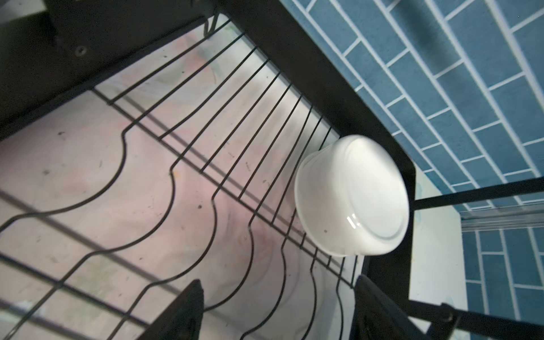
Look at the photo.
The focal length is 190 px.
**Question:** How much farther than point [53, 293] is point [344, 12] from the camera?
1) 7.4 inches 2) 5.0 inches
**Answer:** 1

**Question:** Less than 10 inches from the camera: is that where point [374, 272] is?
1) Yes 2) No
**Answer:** 1

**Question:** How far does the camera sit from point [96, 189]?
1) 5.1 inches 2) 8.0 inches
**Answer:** 1

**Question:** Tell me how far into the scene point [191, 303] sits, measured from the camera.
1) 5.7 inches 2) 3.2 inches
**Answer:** 2

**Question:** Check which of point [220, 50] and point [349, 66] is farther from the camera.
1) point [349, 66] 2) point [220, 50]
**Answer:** 1

